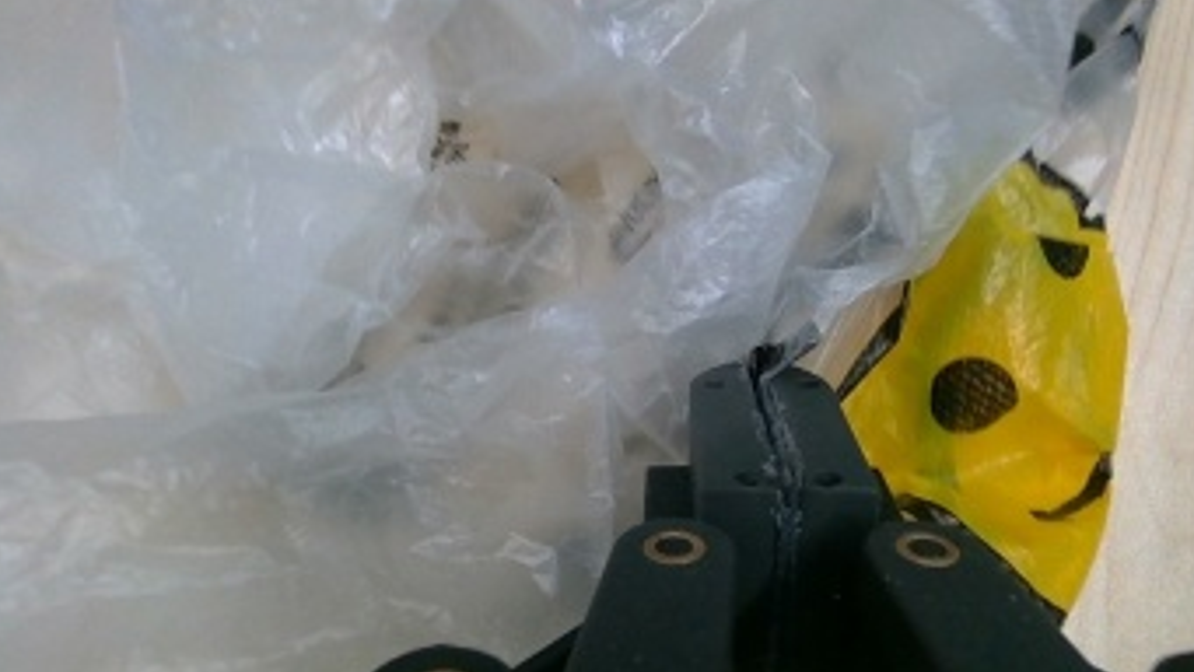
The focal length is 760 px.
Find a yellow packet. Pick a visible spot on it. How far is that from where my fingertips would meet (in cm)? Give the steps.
Where the fingertips would meet: pixel (751, 428), depth ≈ 11.4 cm
Yellow packet: pixel (1010, 393), depth ≈ 9.4 cm
Ahead = object depth − fingertip depth = 9.4 − 11.4 = -2.0 cm
Right of the fingertips ≈ 3.1 cm
Down from the fingertips ≈ -0.6 cm
Distance = √(ahead² + right² + down²) = √((-2.0)² + 3.1² + (-0.6)²) = 3.7 cm
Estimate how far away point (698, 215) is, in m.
0.110
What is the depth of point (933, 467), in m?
0.095
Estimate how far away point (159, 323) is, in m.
0.101
